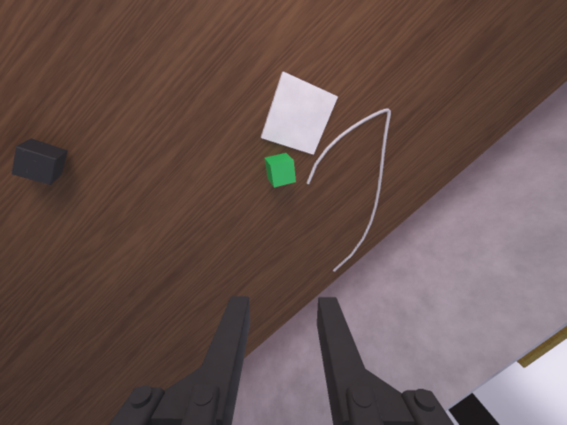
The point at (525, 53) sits 453mm from the camera.
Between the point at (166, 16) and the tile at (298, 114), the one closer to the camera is the point at (166, 16).
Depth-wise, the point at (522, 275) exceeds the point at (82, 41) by 273mm.
